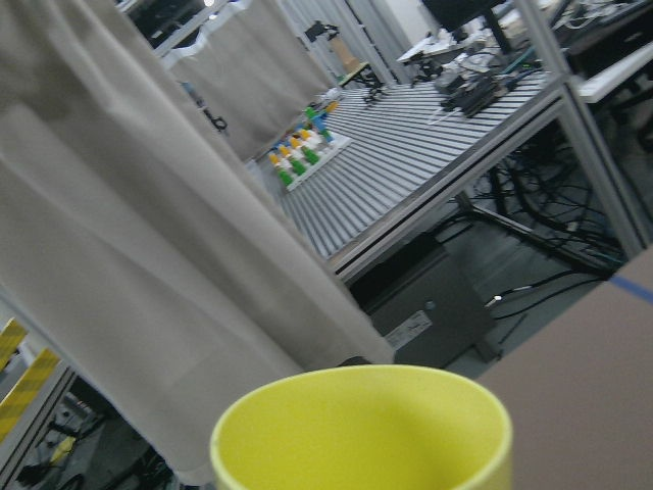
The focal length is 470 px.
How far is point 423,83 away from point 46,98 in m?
1.324

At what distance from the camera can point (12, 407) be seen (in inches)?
64.86

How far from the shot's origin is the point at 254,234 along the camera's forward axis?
887 millimetres

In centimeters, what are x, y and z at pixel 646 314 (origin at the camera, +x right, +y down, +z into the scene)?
(27.3, 5.8, 40.2)

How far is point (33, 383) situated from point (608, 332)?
1.995 metres

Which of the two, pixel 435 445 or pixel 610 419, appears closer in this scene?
pixel 435 445

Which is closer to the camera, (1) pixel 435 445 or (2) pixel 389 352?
(1) pixel 435 445

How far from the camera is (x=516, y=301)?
5.364ft

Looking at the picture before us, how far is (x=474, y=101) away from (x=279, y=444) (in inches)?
45.07

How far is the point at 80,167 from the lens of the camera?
864mm

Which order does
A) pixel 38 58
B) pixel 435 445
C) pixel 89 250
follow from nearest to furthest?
pixel 435 445 → pixel 38 58 → pixel 89 250

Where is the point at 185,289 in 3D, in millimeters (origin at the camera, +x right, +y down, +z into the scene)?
(-271, 81, 907)

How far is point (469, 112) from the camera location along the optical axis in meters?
1.157

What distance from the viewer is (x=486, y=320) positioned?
1.432m

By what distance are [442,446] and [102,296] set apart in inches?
39.16

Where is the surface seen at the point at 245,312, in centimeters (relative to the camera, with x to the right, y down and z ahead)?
(-17.5, 14.2, 102.0)

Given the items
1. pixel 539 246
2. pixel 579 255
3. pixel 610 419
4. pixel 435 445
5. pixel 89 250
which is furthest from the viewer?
pixel 539 246

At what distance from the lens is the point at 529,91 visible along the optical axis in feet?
3.436

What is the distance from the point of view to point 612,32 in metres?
1.038

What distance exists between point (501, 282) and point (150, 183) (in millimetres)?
1329

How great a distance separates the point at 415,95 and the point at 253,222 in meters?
1.079

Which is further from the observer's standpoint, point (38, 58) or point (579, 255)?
point (579, 255)

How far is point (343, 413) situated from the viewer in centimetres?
16.0
